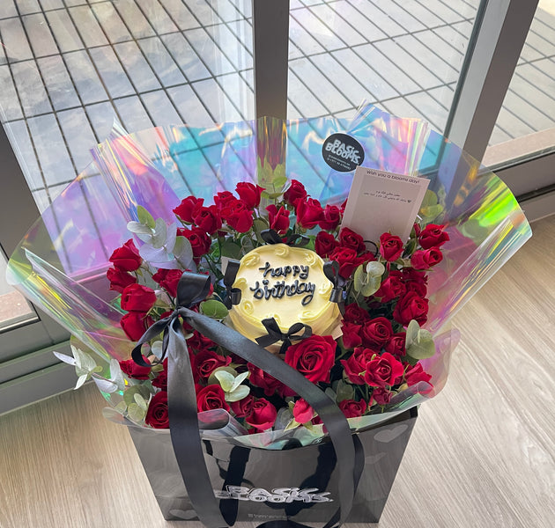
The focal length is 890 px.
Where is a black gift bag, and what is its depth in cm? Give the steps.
Location: (279, 476)
Endpoints: (150, 481), (395, 471)
Apparent size = √((395 − 150)² + (481 − 471)²) = 245 px
Actual size ≈ 27.1 cm
Distance = focal length × actual size / apparent size = 890 × 27.1 / 245 = 98.4 cm
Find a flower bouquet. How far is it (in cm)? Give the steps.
Location: (266, 304)
Endpoints: (58, 356), (527, 237)
Apparent size = √((527 − 58)² + (356 − 237)²) = 484 px
Actual size ≈ 51.8 cm
Distance = focal length × actual size / apparent size = 890 × 51.8 / 484 = 95.3 cm
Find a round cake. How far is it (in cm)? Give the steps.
Location: (283, 291)
Endpoints: (233, 284), (336, 303)
Apparent size = √((336 − 233)² + (303 − 284)²) = 105 px
Actual size ≈ 11.0 cm
Distance = focal length × actual size / apparent size = 890 × 11.0 / 105 = 93.2 cm
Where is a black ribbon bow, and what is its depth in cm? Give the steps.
Location: (282, 335)
Endpoints: (256, 338), (311, 332)
Apparent size = √((311 − 256)² + (338 − 332)²) = 55 px
Actual size ≈ 5.6 cm
Distance = focal length × actual size / apparent size = 890 × 5.6 / 55 = 90.6 cm
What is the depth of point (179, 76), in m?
1.304
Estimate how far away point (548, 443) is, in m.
1.301
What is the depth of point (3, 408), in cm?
131.8
